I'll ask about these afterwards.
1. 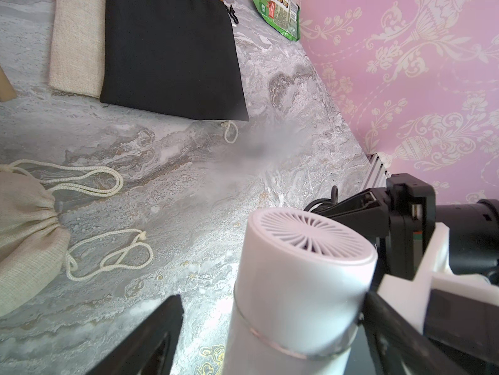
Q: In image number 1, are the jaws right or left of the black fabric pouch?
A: Right
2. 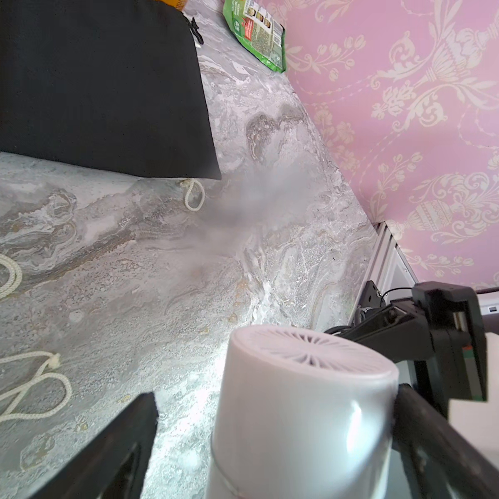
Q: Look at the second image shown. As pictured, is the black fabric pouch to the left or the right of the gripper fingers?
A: Left
